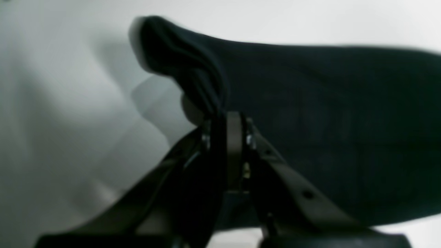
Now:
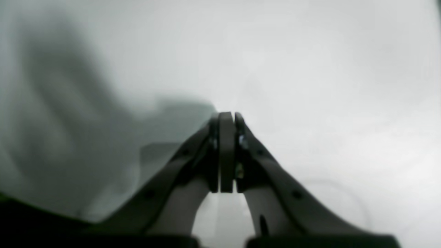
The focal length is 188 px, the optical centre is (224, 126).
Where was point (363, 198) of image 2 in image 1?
out of view
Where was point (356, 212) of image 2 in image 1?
out of view
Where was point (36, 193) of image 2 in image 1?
out of view
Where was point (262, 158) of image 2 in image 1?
on the gripper
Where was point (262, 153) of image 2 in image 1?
on the gripper
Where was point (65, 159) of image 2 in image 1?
out of view
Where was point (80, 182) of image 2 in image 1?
out of view
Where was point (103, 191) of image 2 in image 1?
out of view
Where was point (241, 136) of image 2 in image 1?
on the gripper
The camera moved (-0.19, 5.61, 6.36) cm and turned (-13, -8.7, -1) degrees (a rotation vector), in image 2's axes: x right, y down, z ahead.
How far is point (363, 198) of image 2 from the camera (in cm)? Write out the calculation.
In image 1: out of view, so can't triangulate
Depth by eye ≈ 12.6 cm
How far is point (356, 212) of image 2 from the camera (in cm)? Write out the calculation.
In image 1: out of view, so can't triangulate
Depth by eye ≈ 12.8 cm
